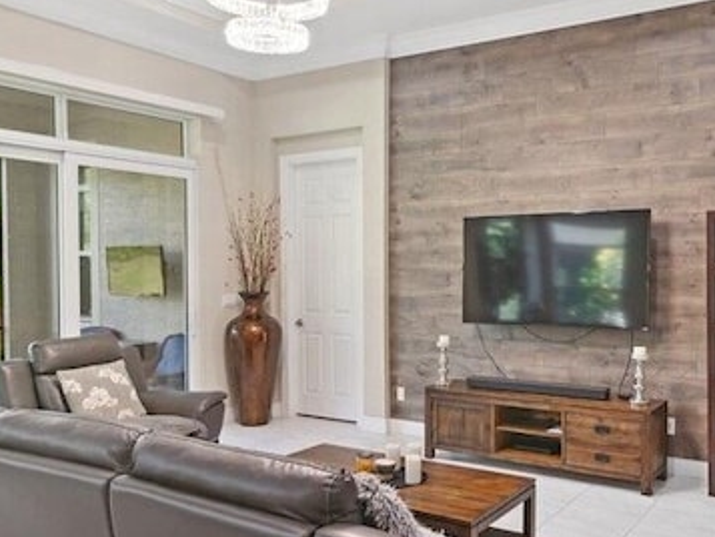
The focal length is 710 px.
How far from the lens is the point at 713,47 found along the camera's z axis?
4150mm

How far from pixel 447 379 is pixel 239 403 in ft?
6.16

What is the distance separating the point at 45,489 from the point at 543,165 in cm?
375

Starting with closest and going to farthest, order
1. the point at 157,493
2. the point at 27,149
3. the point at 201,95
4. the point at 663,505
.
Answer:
the point at 157,493
the point at 663,505
the point at 27,149
the point at 201,95

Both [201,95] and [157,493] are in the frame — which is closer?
[157,493]

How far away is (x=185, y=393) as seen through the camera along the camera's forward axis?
465 centimetres

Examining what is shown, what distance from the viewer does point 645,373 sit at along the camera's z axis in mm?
4487

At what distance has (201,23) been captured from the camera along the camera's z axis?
539 cm

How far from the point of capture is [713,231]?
394cm

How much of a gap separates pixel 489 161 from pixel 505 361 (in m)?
1.47

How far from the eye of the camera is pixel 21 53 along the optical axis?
190 inches

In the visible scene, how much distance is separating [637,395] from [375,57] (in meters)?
3.22

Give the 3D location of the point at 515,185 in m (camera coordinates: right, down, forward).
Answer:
(1.15, -0.60, 5.04)

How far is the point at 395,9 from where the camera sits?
490cm

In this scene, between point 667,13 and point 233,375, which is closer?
point 667,13

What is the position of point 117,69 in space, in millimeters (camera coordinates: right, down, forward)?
(-1753, -1477, 5398)

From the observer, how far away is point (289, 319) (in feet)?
21.2

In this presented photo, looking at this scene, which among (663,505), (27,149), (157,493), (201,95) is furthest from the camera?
(201,95)

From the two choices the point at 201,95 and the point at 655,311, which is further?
the point at 201,95

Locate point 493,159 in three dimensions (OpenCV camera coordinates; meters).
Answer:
(1.01, -0.81, 5.14)

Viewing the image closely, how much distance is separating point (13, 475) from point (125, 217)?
356cm

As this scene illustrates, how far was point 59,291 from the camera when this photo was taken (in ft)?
17.0

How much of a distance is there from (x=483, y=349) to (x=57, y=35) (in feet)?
12.1
